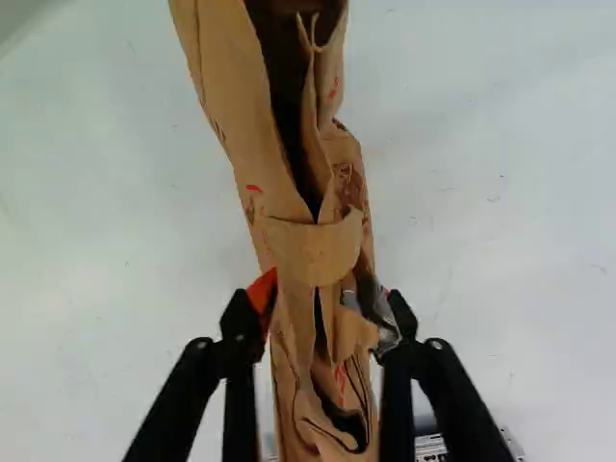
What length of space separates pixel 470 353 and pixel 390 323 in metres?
0.48

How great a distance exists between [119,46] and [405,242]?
55.4 cm

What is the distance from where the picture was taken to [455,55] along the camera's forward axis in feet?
1.10

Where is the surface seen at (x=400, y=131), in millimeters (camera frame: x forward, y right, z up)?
(364, 133, 174)

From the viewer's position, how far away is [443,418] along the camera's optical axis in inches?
3.81

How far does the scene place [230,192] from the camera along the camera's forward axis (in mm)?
393

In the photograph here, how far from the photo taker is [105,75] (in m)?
0.35

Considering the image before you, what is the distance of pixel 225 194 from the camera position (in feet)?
1.29

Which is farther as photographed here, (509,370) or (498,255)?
(509,370)

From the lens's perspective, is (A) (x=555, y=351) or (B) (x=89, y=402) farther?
(B) (x=89, y=402)

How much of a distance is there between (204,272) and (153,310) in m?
0.14

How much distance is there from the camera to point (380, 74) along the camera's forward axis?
13.51 inches

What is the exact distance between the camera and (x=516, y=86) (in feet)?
1.13

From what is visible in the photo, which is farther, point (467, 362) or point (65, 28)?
point (467, 362)

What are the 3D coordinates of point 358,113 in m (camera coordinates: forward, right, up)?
(0.358, 0.065, 0.199)

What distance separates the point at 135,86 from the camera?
0.35 metres

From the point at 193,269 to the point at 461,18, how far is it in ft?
1.95
